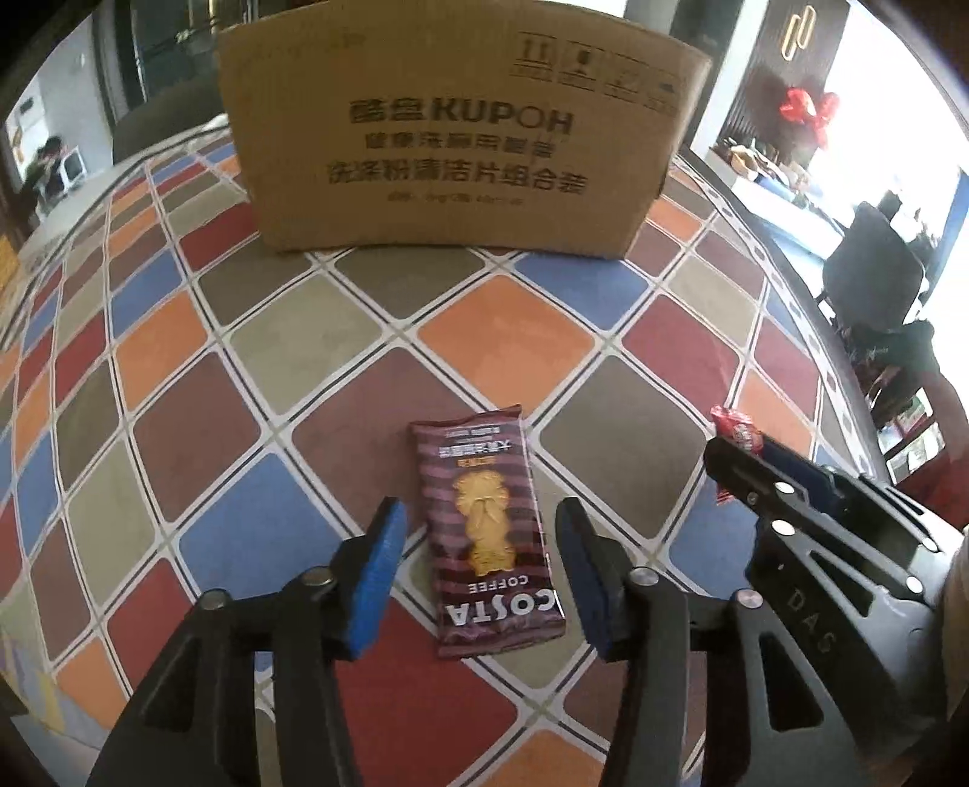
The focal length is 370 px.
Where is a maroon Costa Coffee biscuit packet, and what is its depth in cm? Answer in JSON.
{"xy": [492, 580], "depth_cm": 11.9}
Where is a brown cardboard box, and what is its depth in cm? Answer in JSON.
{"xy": [519, 124], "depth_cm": 13.3}
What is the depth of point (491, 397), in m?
0.162
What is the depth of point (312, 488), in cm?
13.5
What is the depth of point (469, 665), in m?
0.109
